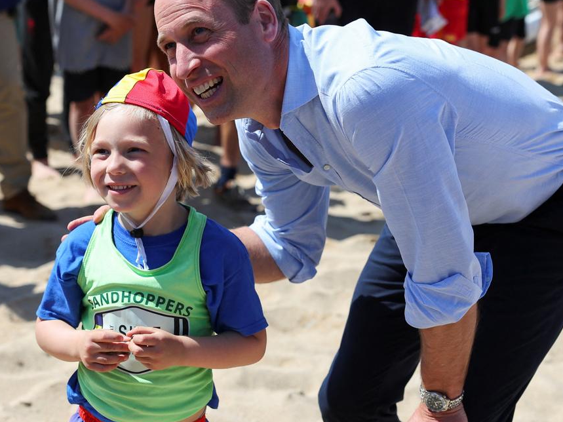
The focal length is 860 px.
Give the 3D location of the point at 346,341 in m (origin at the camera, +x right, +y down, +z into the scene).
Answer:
(0.18, 0.36, 2.38)

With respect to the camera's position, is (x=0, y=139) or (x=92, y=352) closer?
(x=92, y=352)

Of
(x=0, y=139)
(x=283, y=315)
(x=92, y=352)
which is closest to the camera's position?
(x=92, y=352)

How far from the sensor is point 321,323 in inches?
148

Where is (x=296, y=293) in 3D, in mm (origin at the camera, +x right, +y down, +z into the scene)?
(70, 382, 3999)

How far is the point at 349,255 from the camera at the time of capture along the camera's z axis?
4.45 m

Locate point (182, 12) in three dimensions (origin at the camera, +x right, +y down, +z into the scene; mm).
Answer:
(-220, -441, 1908)

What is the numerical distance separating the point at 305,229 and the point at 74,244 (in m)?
0.71

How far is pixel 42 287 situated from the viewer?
399 cm

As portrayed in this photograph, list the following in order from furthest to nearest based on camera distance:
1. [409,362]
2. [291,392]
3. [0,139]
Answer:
[0,139]
[291,392]
[409,362]

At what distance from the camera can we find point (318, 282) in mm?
4118

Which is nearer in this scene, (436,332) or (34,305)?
(436,332)

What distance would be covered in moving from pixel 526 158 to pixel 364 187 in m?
0.40

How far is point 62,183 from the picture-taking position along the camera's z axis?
5394mm

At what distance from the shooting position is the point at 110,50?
5.15m

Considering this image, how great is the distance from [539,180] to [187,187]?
87 centimetres

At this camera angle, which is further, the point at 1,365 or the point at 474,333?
the point at 1,365

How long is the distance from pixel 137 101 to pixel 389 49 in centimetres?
59

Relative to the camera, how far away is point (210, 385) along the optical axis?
211 cm

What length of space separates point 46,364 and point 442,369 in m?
1.92

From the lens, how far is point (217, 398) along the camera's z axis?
2178 mm

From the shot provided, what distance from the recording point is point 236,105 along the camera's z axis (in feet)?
6.49

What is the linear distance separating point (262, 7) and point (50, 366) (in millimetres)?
1950
